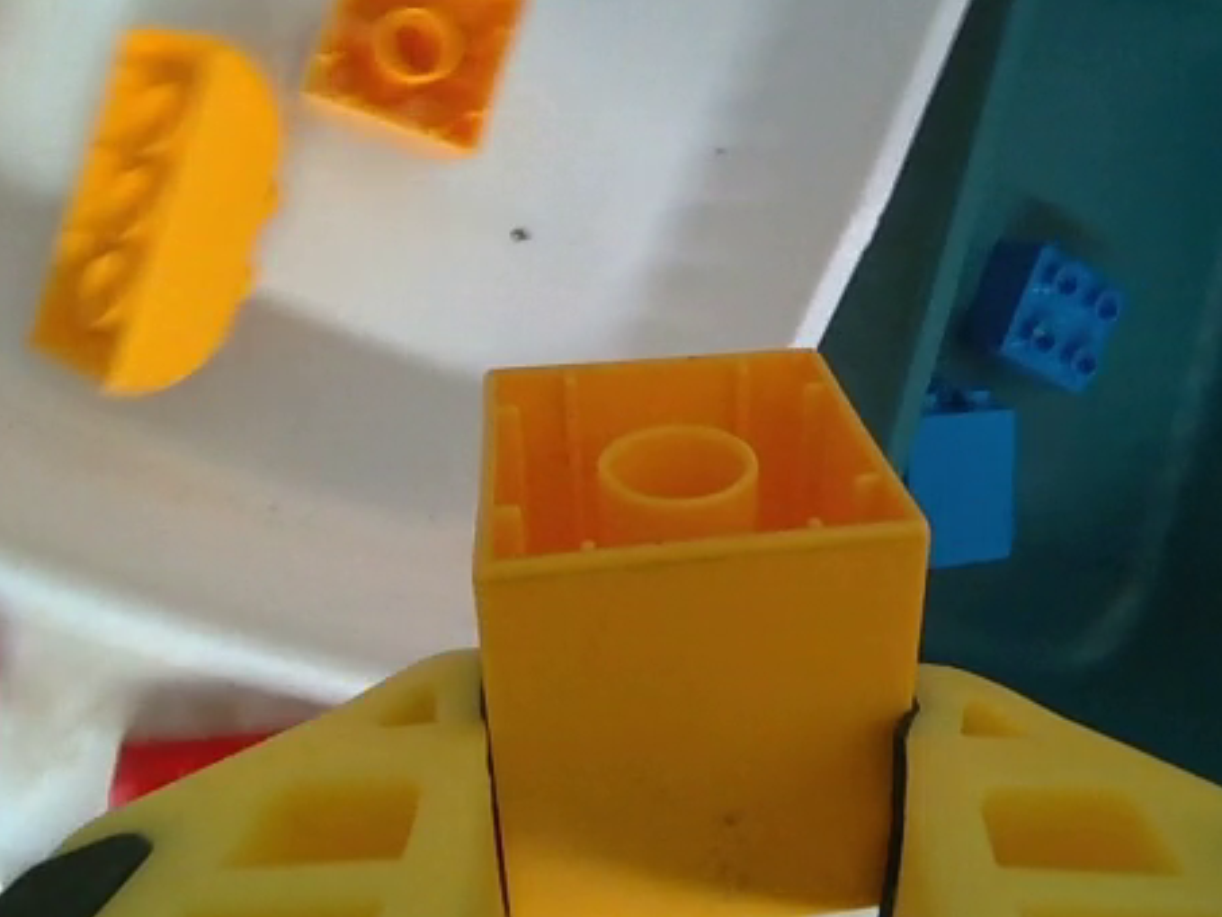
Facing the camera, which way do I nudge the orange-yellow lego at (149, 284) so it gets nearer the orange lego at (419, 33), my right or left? Left.
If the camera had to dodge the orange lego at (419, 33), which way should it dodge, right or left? Right.
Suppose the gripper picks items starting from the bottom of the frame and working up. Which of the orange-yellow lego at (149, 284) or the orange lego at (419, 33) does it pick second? The orange lego.
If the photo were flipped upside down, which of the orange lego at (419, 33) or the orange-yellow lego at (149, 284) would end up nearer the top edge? The orange-yellow lego.
